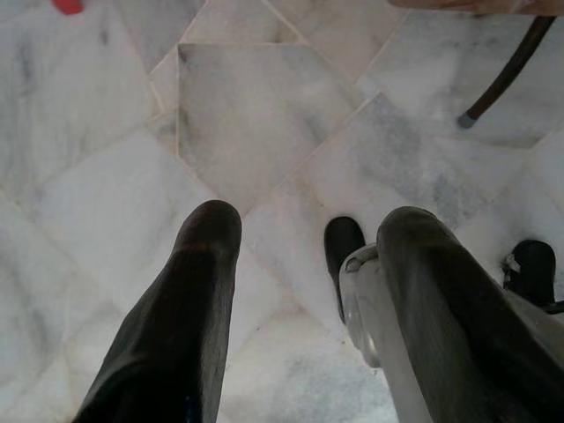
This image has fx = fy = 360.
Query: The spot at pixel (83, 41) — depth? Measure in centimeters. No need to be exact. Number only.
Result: 69
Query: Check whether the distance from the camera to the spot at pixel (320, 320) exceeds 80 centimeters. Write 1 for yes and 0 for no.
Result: 0
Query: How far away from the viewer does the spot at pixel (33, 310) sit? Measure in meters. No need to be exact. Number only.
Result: 0.70
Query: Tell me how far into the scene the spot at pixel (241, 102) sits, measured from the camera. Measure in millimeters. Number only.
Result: 662
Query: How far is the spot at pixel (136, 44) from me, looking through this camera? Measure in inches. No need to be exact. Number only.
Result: 27
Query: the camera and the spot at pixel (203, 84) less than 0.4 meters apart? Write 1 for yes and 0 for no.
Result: 0
